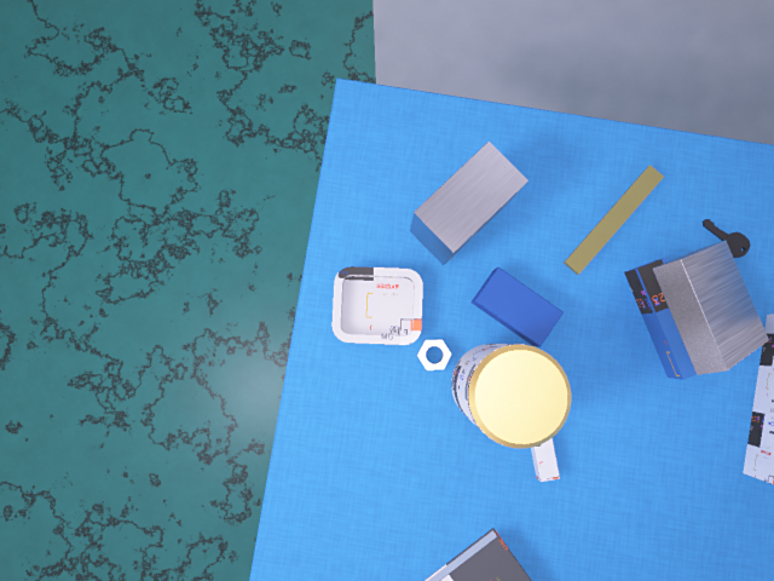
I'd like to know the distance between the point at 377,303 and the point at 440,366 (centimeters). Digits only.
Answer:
8.0
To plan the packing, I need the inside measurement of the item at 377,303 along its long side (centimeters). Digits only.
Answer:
6.5
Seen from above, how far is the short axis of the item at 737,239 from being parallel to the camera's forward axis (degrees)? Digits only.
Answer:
39
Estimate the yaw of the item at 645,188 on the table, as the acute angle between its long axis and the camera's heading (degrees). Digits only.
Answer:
41
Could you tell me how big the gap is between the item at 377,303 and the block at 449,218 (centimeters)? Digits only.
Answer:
2.5
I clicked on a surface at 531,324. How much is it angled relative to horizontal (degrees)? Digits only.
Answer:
0
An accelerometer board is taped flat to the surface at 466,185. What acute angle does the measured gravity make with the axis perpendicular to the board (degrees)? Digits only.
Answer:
0
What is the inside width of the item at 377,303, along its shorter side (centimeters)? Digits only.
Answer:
5.3
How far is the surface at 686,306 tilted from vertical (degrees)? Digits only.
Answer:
32
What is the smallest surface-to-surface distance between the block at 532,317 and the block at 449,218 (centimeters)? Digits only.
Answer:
3.5
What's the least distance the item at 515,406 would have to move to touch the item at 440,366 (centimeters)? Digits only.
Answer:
1.0
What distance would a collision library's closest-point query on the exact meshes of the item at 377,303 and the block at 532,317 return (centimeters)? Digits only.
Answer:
4.6
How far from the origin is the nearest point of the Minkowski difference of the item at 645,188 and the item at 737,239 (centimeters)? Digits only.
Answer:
5.5
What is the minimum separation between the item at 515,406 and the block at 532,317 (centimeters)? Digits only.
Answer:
1.4
